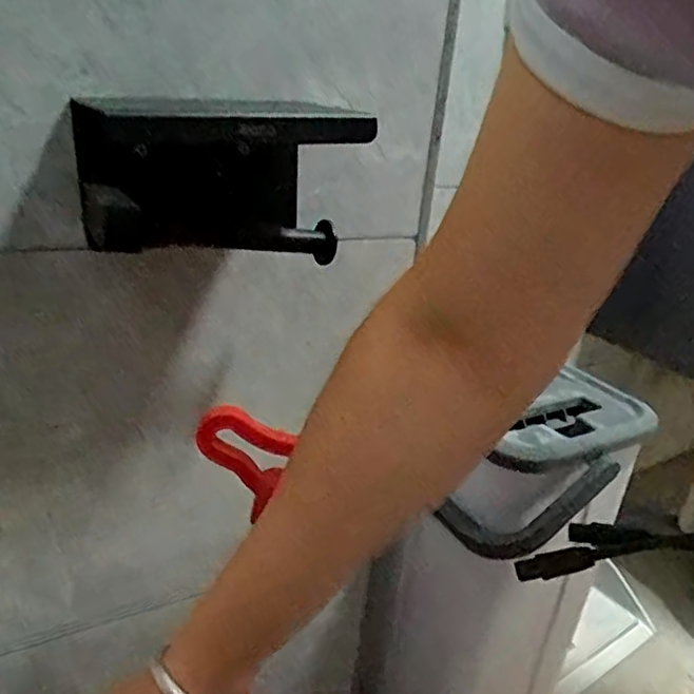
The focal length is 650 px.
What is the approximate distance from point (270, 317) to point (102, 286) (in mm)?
125

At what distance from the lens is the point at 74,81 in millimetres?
372

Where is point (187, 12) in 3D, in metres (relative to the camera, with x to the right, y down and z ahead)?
(-0.103, -0.216, 0.417)

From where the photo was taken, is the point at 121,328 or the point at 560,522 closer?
the point at 121,328

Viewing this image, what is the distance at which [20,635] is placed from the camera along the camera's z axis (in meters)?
0.484

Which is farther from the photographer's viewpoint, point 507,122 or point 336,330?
point 336,330

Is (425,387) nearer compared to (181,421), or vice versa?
(425,387)

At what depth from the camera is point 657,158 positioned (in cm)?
25.6

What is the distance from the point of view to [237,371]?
49.6 cm

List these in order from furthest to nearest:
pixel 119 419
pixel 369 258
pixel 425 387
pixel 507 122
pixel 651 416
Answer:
pixel 651 416, pixel 369 258, pixel 119 419, pixel 425 387, pixel 507 122

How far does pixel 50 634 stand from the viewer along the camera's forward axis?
1.626 ft

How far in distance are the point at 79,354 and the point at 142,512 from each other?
149mm

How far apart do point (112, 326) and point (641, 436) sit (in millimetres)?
459

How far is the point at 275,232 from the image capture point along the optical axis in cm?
38.6

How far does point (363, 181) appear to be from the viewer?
1.570 ft

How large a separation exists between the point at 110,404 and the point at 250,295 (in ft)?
0.410

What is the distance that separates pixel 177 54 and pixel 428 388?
0.297 meters

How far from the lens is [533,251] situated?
0.285 m

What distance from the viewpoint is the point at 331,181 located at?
18.24 inches

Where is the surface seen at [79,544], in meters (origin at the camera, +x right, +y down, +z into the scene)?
(-0.203, 0.150, 0.490)

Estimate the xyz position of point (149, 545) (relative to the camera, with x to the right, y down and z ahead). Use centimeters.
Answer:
(-15.9, 16.0, 52.1)

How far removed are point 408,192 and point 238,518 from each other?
0.306 metres

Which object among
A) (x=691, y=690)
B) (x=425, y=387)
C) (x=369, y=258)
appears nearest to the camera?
(x=425, y=387)
